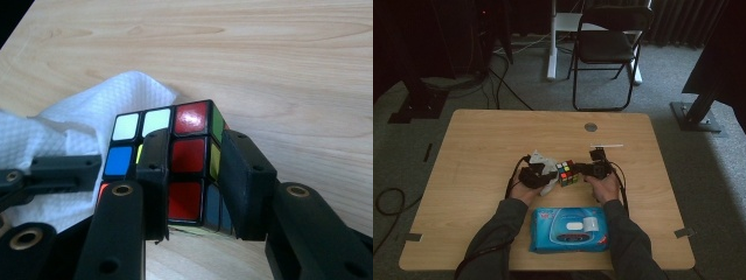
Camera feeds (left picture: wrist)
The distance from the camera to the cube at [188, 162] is 90 mm.
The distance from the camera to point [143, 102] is 163 mm.
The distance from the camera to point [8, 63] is 377 mm.
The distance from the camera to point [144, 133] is 105 mm.
